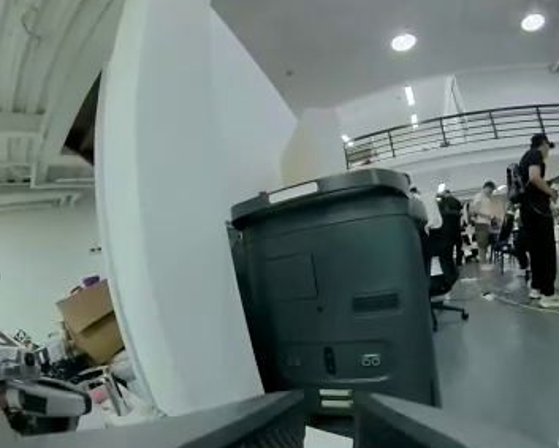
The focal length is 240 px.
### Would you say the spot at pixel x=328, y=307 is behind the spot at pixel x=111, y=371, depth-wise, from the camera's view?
no

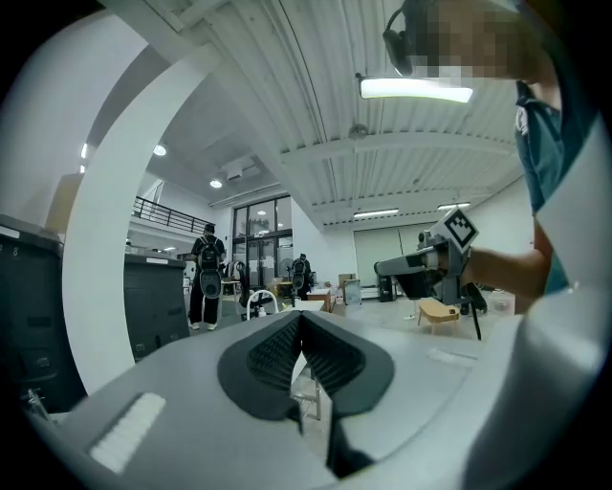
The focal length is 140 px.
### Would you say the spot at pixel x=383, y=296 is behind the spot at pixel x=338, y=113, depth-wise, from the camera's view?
yes

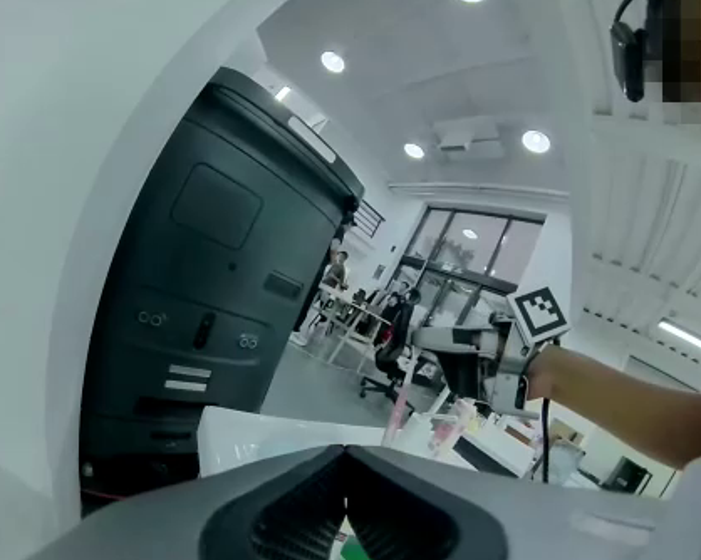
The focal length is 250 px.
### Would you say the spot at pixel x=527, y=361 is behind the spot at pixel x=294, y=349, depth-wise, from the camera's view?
no

